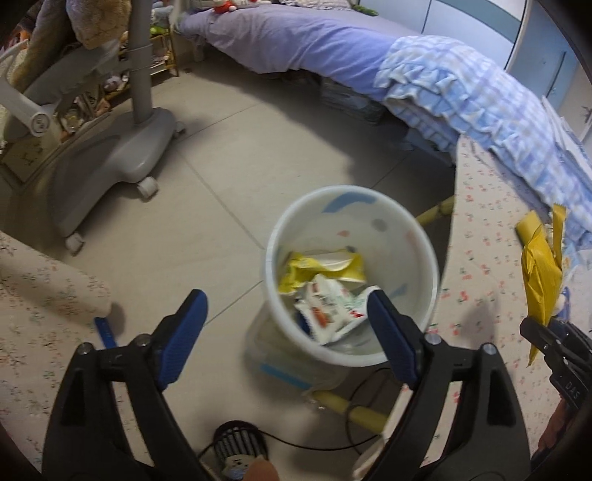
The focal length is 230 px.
**Question:** Guess how far pixel <156, 271> is from the lens. Measure in inches. A rough figure will do.
**Answer:** 20 inches

**Question:** what is distance between pixel <249, 366> and pixel <315, 153>
Measure in inches. A rough figure will do.
**Answer:** 25 inches

**Question:** Out of pixel <315, 153> and pixel <234, 255>, which is closer in?
**Answer:** pixel <234, 255>

